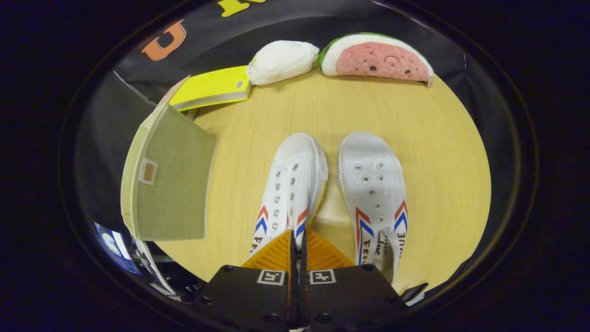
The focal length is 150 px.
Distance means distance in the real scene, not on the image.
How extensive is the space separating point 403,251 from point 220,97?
1.709 feet

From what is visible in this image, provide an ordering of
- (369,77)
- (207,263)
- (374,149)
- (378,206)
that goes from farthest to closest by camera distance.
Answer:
1. (369,77)
2. (207,263)
3. (374,149)
4. (378,206)

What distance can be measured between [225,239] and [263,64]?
1.377 feet

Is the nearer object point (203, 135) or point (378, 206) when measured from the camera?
point (378, 206)

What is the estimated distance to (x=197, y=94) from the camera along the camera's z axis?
0.282m

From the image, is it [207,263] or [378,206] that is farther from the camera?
[207,263]

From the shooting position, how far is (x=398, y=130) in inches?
8.44

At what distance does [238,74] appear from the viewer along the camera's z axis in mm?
312

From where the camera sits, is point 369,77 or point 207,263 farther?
point 369,77

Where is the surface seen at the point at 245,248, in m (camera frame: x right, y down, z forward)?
(-0.090, 0.153, 0.206)

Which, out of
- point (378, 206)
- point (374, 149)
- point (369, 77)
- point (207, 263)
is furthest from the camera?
point (369, 77)

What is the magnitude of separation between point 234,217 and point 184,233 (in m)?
0.113

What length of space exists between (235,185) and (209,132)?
0.624 feet

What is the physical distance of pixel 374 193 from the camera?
0.155m

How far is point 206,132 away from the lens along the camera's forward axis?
265 mm

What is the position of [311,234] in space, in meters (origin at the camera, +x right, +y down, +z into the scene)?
(0.012, 0.069, 0.128)

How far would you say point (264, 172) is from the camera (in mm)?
243

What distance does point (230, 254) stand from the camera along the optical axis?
0.206m

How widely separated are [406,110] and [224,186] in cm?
40.5

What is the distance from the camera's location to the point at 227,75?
31.1 cm

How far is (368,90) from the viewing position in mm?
258

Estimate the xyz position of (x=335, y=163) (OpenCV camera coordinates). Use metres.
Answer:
(0.055, -0.011, 0.219)

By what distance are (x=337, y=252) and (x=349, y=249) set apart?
10.6 centimetres
